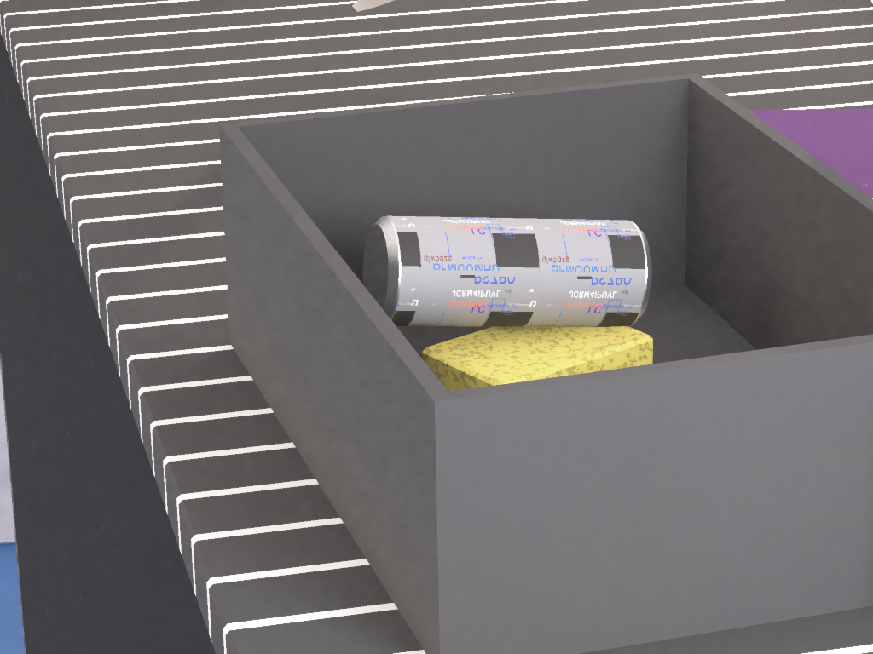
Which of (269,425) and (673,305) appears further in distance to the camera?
(673,305)

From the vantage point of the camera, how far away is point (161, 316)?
1.493m

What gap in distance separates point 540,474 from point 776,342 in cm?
33.2

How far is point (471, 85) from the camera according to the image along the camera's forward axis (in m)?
1.883

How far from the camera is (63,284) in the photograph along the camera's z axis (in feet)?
7.872

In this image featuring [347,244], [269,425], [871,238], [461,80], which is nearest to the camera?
[871,238]

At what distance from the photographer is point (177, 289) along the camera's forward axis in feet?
5.024

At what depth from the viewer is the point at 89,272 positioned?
1599mm

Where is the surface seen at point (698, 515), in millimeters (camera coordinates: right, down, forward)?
(106, 76, 1125)

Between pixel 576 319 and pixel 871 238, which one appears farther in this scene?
pixel 576 319

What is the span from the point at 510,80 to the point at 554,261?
1.874ft

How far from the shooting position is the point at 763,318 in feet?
4.627

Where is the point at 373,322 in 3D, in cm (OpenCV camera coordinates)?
(-2.6, -0.2, 115.1)

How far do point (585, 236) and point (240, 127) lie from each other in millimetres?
189

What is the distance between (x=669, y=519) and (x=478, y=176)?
375 mm

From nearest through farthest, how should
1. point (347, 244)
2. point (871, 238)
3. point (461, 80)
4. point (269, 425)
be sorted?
point (871, 238), point (269, 425), point (347, 244), point (461, 80)

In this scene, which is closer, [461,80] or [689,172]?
[689,172]

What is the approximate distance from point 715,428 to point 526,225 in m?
0.260

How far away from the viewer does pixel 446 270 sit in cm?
132.2

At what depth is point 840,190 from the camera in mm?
1299

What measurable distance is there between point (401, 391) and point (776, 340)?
33.4 cm

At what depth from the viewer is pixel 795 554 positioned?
114.5 cm

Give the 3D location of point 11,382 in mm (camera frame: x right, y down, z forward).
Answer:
(-370, 49, 2420)
